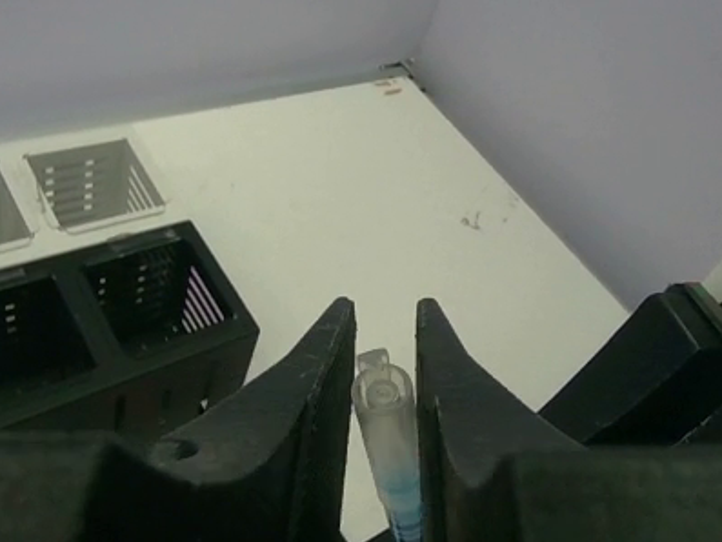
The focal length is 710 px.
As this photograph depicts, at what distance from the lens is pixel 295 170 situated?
79.2cm

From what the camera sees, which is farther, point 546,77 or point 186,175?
point 546,77

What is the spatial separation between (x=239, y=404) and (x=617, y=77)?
0.78 m

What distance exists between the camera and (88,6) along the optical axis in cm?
68.1

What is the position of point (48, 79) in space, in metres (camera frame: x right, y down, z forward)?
(-0.311, -0.192, 0.719)

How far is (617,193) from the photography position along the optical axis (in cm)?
81.4

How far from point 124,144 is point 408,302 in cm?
30.5

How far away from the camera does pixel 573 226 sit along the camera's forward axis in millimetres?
876

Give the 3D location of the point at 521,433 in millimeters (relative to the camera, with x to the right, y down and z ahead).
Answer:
(20, 20, 86)

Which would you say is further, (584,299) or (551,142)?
(551,142)

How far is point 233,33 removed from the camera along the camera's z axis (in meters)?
0.80

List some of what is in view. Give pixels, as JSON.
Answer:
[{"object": "black box", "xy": [42, 390]}]

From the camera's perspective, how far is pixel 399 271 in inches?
28.95

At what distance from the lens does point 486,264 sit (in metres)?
0.78

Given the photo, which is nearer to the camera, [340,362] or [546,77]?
[340,362]

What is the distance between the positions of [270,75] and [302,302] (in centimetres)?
35.2

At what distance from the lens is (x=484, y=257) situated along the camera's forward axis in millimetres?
786

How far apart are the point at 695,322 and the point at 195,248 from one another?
395 millimetres
